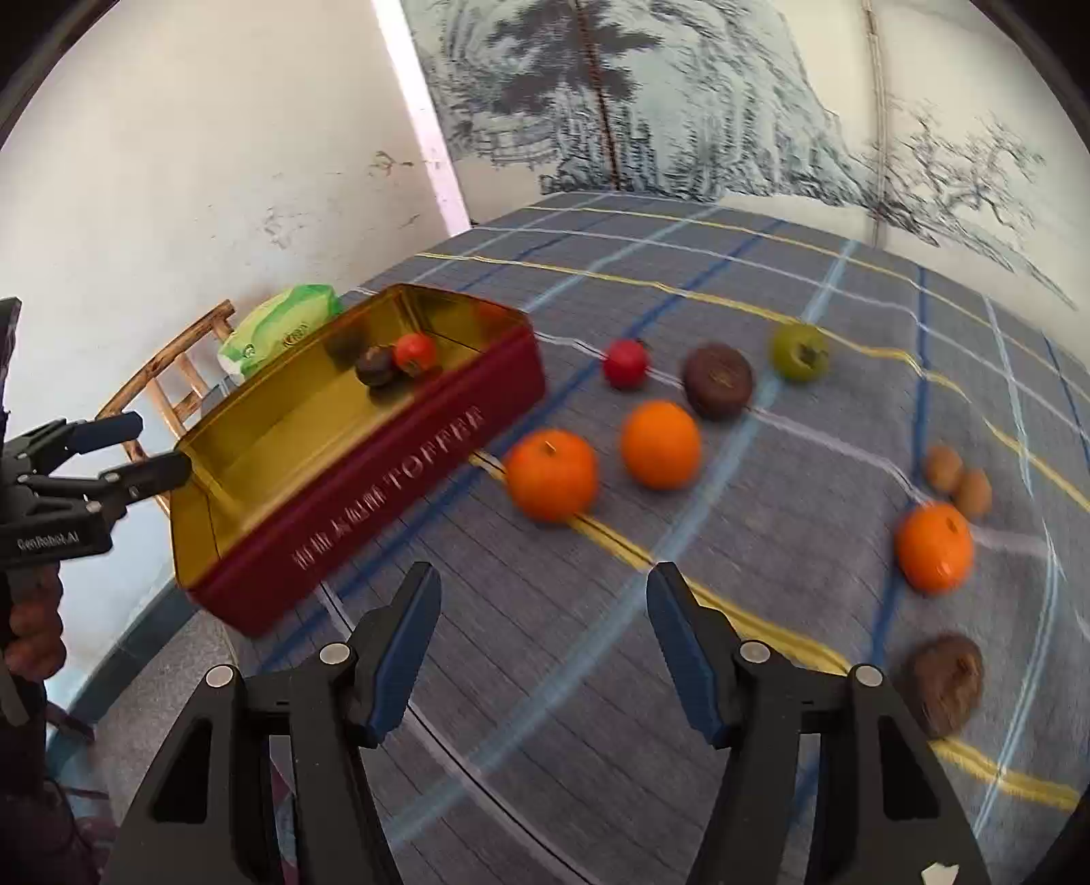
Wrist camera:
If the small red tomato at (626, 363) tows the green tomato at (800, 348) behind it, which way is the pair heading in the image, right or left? left
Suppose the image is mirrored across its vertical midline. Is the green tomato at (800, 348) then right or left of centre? left
